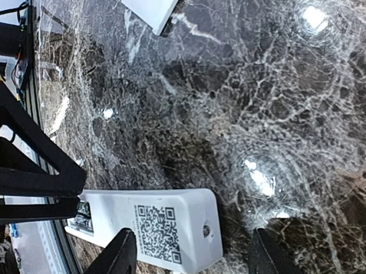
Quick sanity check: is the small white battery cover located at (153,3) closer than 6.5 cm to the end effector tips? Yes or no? no
